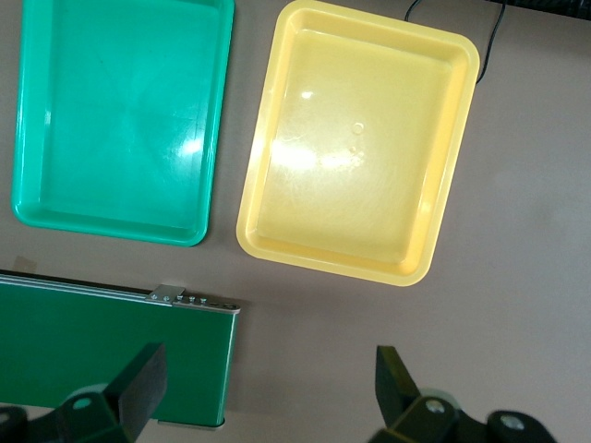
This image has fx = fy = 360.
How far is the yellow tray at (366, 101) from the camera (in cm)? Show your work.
Actual size ≈ 26.0 cm
Edge pixels: (257, 122), (453, 166)
Size in pixels = √((453 - 257)² + (166 - 122)²) = 201 px
Depth = focal length × actual size / size in pixels = 360 × 26.0 / 201 = 46.6 cm
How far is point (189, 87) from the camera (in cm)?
47.3
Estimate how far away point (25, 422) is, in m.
0.10
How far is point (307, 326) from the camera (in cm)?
51.3
